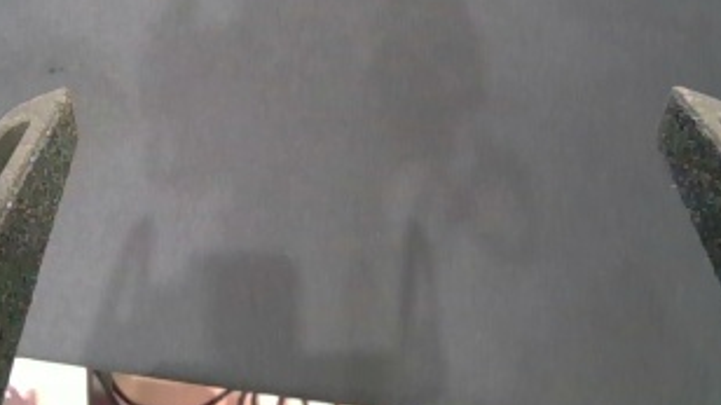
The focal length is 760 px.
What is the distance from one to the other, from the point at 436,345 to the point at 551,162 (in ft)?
0.28

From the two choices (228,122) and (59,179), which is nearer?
(59,179)

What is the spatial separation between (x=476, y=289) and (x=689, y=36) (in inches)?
5.54

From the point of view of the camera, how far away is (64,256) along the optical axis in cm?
27.5

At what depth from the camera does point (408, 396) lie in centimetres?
29.9

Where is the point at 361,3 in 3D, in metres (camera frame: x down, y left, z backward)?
(-0.079, 0.000, -0.299)

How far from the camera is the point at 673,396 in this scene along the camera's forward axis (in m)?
0.32

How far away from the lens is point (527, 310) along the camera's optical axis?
0.31 meters

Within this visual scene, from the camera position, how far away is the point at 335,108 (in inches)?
11.66

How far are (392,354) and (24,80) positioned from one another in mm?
174

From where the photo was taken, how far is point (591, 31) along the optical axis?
12.51 inches

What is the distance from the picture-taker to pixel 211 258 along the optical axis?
28.5cm

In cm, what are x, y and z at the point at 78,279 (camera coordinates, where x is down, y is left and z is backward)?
(2.9, 10.4, -27.5)

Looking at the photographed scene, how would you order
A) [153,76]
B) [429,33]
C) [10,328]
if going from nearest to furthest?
[10,328], [153,76], [429,33]

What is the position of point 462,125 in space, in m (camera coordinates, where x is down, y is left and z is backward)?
(-0.031, -0.040, -0.306)

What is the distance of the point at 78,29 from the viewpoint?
277 millimetres

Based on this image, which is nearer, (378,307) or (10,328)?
(10,328)

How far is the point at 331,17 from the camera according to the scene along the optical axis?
297 mm

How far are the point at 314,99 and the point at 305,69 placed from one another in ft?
0.04

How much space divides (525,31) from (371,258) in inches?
4.42

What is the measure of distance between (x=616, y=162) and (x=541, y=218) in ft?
0.13

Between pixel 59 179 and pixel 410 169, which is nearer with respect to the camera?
pixel 59 179

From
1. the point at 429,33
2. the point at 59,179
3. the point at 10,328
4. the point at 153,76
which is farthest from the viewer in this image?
the point at 429,33
